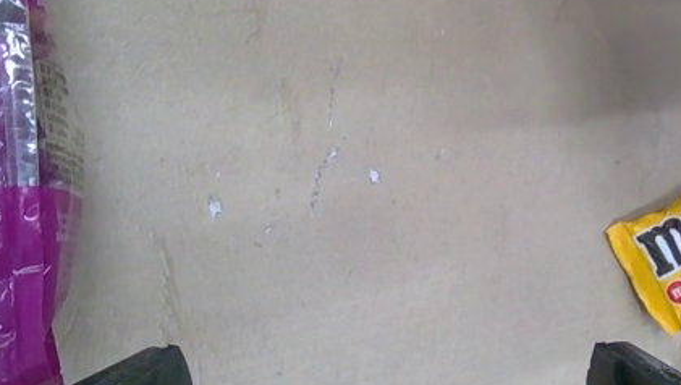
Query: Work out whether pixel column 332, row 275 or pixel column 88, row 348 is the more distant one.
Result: Probably pixel column 332, row 275.
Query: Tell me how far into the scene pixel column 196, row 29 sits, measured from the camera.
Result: Its depth is about 27.9 centimeters.
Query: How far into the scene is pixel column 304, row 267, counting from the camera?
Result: 28.3 centimeters from the camera.
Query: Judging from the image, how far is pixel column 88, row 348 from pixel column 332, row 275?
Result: 9.5 centimeters or so.
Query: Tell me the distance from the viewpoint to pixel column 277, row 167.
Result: I'd estimate 28.4 centimeters.
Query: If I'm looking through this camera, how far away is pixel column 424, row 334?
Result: It's about 30.2 centimeters away.
